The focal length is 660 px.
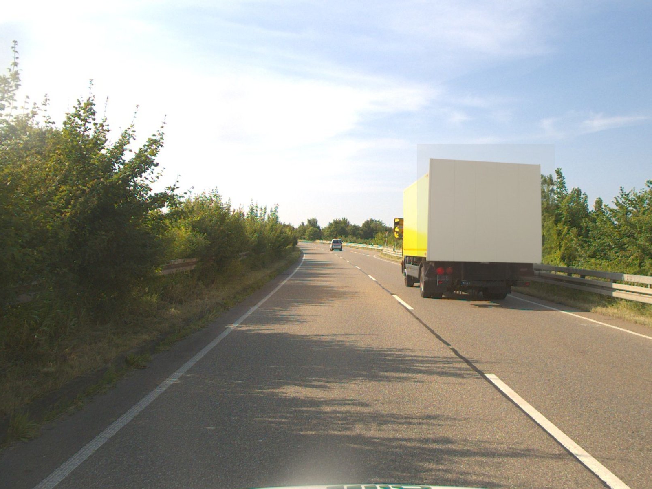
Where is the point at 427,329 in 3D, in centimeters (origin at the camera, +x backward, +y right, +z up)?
(-1187, 184, -146)

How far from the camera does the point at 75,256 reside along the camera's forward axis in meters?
8.44

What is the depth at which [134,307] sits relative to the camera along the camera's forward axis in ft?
37.4

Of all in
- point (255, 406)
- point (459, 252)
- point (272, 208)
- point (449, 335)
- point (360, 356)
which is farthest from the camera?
point (272, 208)

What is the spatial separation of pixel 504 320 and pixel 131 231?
7.88 m

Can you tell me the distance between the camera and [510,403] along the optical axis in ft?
20.8

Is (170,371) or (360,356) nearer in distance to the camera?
(170,371)

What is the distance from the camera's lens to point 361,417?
19.3 feet

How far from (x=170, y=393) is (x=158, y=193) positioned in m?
3.20

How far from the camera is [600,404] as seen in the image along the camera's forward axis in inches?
255

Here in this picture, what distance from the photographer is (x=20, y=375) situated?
6.50 metres

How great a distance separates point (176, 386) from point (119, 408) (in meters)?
1.07

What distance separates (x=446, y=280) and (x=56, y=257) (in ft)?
39.6

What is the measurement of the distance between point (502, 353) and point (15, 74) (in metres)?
6.92

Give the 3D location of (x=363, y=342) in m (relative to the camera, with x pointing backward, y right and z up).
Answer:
(-10.22, 0.58, -1.45)

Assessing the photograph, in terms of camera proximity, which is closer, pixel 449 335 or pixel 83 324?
pixel 83 324

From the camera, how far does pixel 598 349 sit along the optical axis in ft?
32.0

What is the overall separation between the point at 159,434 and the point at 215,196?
54.8 ft

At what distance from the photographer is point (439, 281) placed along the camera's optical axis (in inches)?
684

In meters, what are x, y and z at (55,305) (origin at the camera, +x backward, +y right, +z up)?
(-7.90, -3.21, -0.69)

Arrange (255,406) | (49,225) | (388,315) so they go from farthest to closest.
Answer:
(388,315)
(49,225)
(255,406)

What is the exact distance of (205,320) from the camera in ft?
40.3

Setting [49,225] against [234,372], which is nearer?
[49,225]
